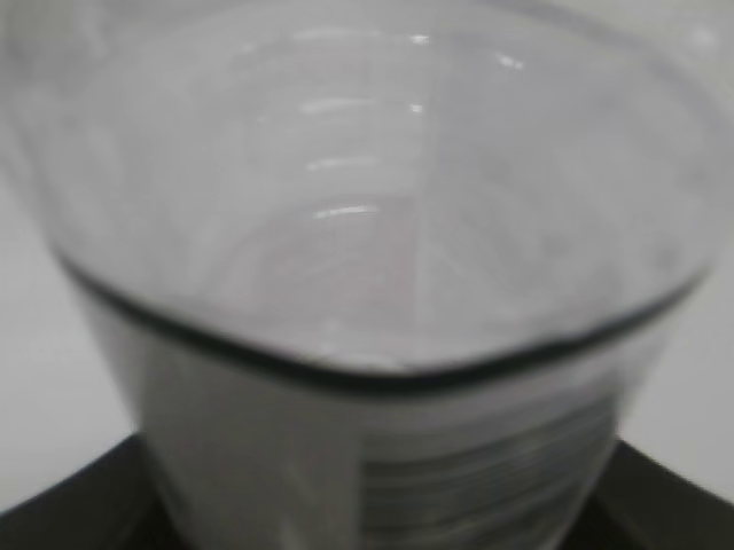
**Question:** What distance separates the spot at x=649, y=527 from the camera (cm)? Round it.
**Answer:** 6 cm

**Question:** Measure the spot at x=640, y=519 to the spot at x=60, y=529, straight line. [cm] Round it.
**Answer:** 6 cm

**Question:** What depth does the camera see the spot at x=640, y=519 at (cm)? Round it.
**Answer:** 6 cm

**Question:** What's the camera depth reading for the spot at x=602, y=502 (cm)? Round it.
**Answer:** 7 cm

**Question:** Checking: how far is the spot at x=610, y=513 from my camera right now (cm)? Round it.
**Answer:** 6 cm

**Question:** What depth would a depth sensor at the camera report for the spot at x=60, y=529 (cm)? Round it.
**Answer:** 6 cm

